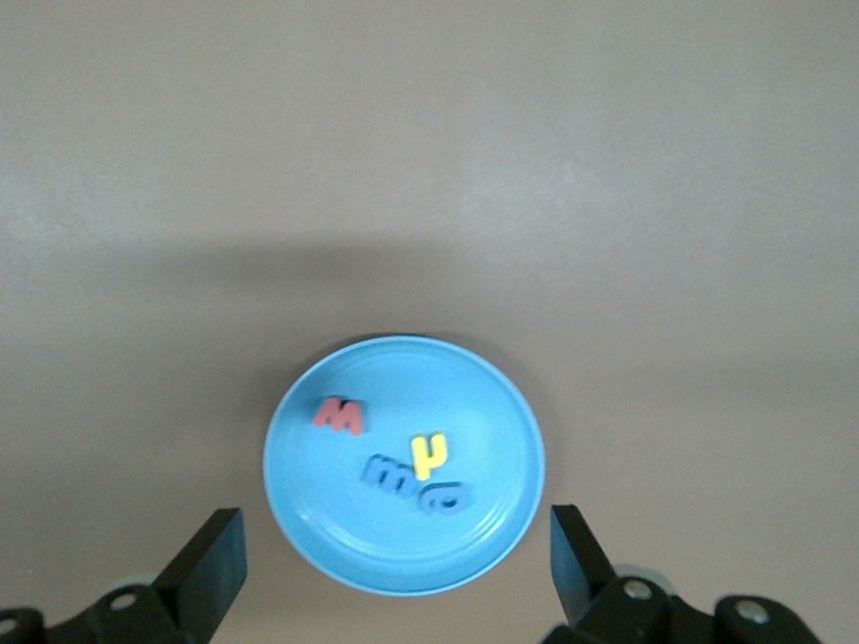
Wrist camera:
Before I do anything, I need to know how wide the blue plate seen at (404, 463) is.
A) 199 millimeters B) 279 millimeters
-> A
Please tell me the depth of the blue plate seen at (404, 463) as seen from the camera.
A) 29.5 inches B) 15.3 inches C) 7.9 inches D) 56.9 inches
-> B
